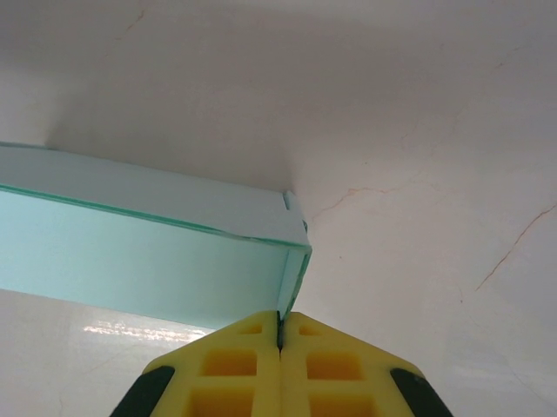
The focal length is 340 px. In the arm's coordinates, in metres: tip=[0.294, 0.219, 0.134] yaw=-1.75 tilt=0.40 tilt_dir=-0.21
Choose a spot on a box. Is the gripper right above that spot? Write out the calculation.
Box: pixel (139, 252)
Where the gripper would land: (278, 249)
Offset right in the picture ≈ -0.042 m
Offset up in the picture ≈ 0.020 m
Picture right, in the arm's axes = (cos(yaw), sin(yaw)) = (cos(-1.75), sin(-1.75)) = (-0.178, -0.984)
Picture up, in the arm's axes = (-sin(yaw), cos(yaw)) = (0.984, -0.178)
Move = offset right × picture right + offset up × picture up = -0.042 × (-0.178, -0.984) + 0.020 × (0.984, -0.178) = (0.027, 0.038) m
New position = tip + move = (0.294, 0.219) + (0.027, 0.038) = (0.321, 0.257) m
Distance to move = √(0.027² + 0.038²) = 0.047 m
Lined up (within 0.02 m)? 0.047 ≥ 0.02, so no
